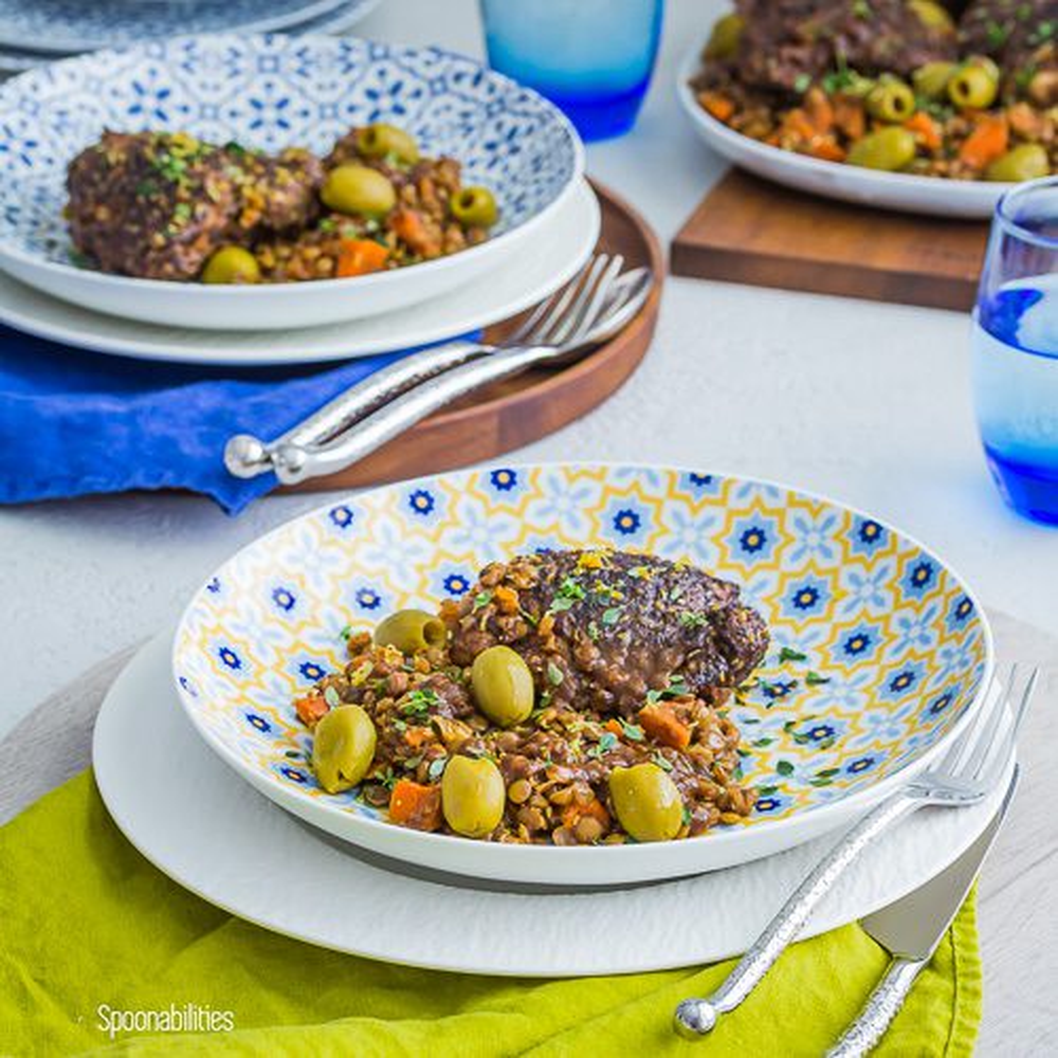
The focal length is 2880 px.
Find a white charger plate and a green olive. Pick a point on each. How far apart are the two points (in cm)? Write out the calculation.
White charger plate: at (462, 913), depth ≈ 75.8 cm
Green olive: at (343, 748), depth ≈ 78.3 cm
Difference in the image plane ≈ 5.3 cm
Depth difference = 78.3 - 75.8 = 2.5 cm
Total distance = √(difference in the image plane² + depth difference²) = √(5.3² + 2.5²) = 5.9 cm
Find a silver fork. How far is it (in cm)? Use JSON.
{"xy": [428, 369], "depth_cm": 105.1}
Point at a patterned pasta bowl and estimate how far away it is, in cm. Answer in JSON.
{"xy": [771, 540], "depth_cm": 91.1}
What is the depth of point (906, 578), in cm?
87.5
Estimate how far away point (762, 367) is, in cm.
114.9
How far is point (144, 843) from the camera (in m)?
0.778
